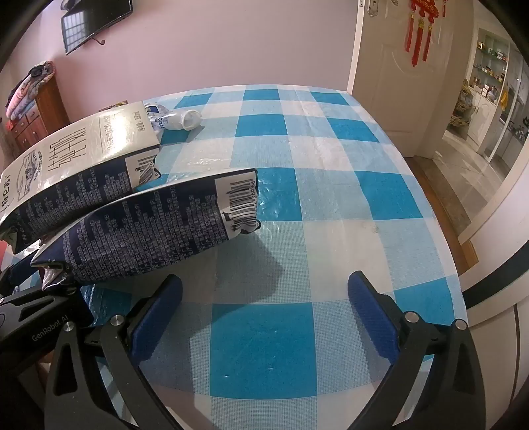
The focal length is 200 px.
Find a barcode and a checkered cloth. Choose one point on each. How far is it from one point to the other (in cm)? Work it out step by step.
Barcode: pixel (243, 196), depth: about 9.7 cm
Checkered cloth: pixel (265, 344), depth: about 9.3 cm
Offset in the image plane: about 7.7 cm
Depth offset = 9.7 - 9.3 = 0.4 cm
Straight-line distance = sqrt(offset in the image plane^2 + depth offset^2) = sqrt(7.7^2 + 0.4^2) = 7.7 cm
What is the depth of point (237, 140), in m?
0.200
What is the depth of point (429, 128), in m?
1.021
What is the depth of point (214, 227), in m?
0.096
